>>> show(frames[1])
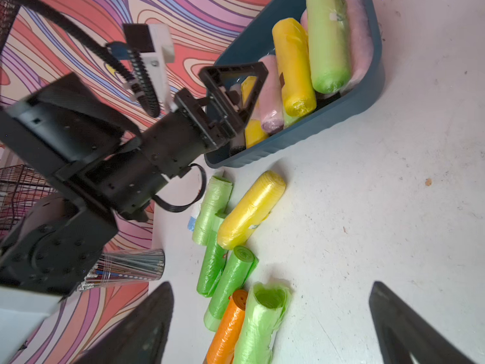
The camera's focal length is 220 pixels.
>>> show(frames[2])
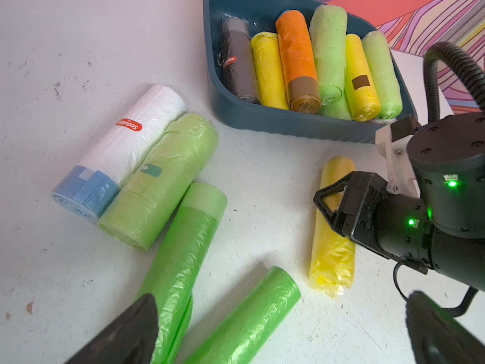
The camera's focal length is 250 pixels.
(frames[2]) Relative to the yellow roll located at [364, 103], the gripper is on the left.
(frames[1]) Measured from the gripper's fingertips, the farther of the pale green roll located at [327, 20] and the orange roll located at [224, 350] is the orange roll.
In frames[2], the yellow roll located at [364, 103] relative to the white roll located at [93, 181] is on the right.
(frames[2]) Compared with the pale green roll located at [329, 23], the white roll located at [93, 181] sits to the left in the photo.
